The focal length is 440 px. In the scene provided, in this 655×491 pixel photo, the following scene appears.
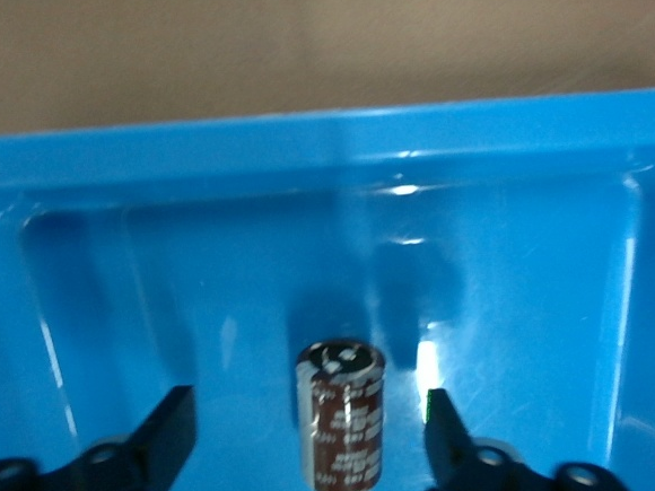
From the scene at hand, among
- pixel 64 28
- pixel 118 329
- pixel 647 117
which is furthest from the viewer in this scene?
pixel 118 329

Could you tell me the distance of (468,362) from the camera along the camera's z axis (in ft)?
0.54

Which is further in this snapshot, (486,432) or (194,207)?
(486,432)

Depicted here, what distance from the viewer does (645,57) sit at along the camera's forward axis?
0.453ft

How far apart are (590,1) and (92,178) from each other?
0.16 metres

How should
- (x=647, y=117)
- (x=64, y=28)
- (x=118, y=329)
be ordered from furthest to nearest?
(x=118, y=329) → (x=64, y=28) → (x=647, y=117)

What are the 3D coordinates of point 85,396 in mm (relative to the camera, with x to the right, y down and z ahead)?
(-92, 58, 167)

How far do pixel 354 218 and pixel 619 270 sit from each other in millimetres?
98

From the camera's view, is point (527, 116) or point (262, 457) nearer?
point (527, 116)

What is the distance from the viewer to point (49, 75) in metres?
0.14

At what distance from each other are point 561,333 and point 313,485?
10.5 centimetres

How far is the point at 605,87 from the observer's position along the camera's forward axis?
5.52 inches

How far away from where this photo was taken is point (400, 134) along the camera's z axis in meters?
0.11

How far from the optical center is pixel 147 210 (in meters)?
0.15

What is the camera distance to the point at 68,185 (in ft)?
0.38

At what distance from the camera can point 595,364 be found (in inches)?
6.42

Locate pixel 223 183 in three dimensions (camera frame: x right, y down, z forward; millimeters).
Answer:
(-31, -18, 130)

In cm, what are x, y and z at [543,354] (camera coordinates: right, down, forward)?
(8.2, 4.1, 16.2)

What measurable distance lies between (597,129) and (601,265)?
62mm

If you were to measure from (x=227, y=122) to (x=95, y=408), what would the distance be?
12.7 cm

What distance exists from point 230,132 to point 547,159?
0.303 feet

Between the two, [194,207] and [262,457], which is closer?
[194,207]

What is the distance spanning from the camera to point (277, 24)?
0.14 m
